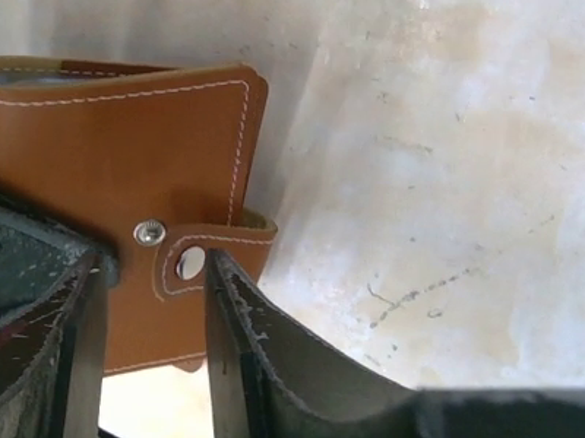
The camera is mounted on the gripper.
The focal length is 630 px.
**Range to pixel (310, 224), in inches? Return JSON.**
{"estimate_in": 7.5}

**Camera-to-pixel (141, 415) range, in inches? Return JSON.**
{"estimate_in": 9.1}

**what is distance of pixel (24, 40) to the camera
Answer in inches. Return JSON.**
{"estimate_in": 7.9}

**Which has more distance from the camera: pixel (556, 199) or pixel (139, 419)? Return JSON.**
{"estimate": "pixel (139, 419)"}

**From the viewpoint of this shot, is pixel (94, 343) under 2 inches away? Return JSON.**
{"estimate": false}

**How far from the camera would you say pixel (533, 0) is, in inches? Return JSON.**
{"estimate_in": 6.3}

